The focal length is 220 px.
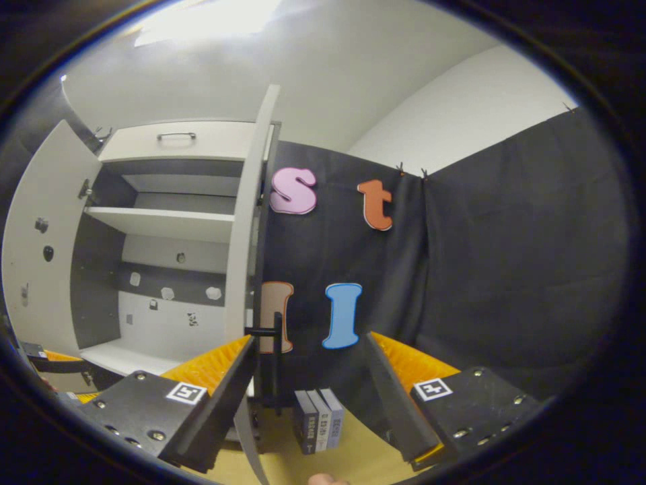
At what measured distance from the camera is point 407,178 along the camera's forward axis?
39.10 inches

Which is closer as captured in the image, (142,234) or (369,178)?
(142,234)

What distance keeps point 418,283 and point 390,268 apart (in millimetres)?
163

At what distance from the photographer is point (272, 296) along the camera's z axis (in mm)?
703

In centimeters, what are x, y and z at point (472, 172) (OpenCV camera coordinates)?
(64.3, -34.1, 71.2)

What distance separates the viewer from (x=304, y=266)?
2.480 feet

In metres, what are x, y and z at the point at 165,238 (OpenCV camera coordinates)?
(-0.522, -0.018, 0.579)

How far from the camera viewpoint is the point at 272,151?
45.0cm

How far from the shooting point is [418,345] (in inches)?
31.45

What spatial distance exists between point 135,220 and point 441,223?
1089 mm

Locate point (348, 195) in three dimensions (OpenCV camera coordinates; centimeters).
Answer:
(11.1, -22.7, 88.3)

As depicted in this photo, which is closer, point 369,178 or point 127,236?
point 127,236

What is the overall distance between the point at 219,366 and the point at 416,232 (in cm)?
94.7

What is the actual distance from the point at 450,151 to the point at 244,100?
5.194ft

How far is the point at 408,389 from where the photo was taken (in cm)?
7.2

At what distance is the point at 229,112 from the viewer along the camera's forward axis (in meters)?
1.443

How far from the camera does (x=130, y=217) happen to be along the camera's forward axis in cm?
35.3

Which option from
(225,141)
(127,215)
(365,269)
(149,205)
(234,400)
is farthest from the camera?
(365,269)

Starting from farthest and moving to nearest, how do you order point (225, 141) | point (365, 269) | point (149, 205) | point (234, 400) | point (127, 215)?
point (365, 269), point (149, 205), point (225, 141), point (127, 215), point (234, 400)

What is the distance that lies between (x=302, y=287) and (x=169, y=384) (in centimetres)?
69.2

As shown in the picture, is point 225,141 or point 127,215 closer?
point 127,215

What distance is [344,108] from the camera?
153.0 cm

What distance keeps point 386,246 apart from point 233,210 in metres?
0.614
